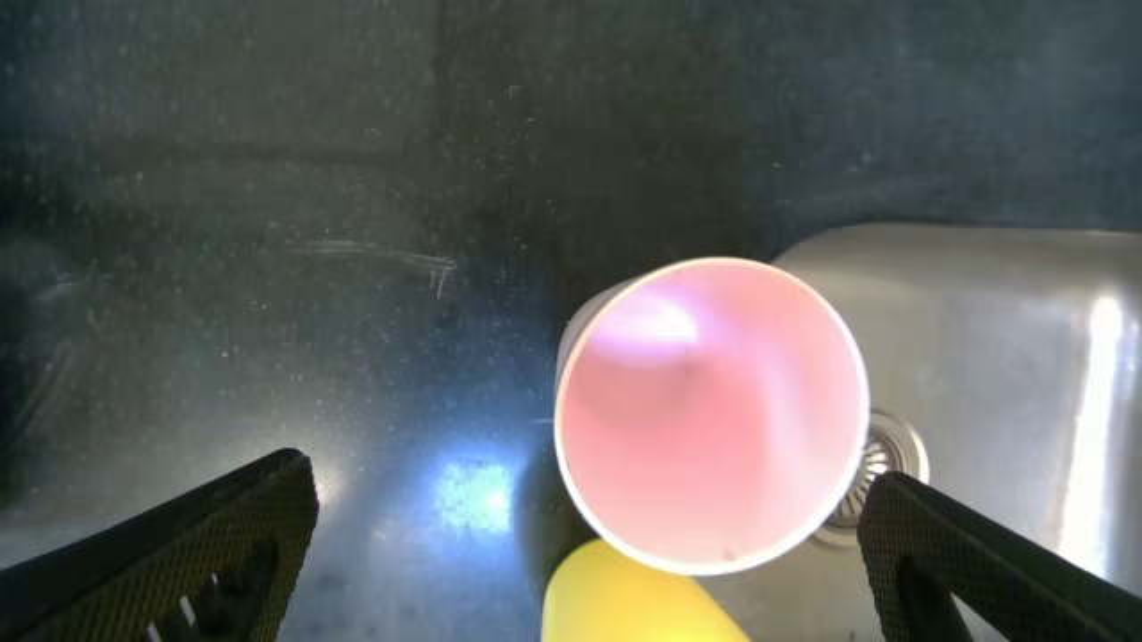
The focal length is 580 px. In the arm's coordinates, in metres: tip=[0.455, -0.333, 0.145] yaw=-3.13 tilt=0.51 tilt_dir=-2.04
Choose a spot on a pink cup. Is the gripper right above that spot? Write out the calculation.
Pink cup: pixel (664, 339)
Going straight down, the gripper lands at: (499, 415)
Offset right in the picture ≈ 0.059 m
Offset up in the picture ≈ 0.027 m
Picture right, in the arm's axes = (cos(yaw), sin(yaw)) = (cos(-3.13), sin(-3.13)) = (-1.000, -0.012)
Picture up, in the arm's axes = (-sin(yaw), cos(yaw)) = (0.012, -1.000)
Move = offset right × picture right + offset up × picture up = 0.059 × (-1.000, -0.012) + 0.027 × (0.012, -1.000) = (-0.059, -0.028) m
Target = tip + move = (0.455, -0.333) + (-0.059, -0.028) = (0.396, -0.361) m
Length of the move = √((-0.059)² + (-0.028)²) = 0.065 m
Lined up (within 0.02 m)? 0.065 ≥ 0.02, so no
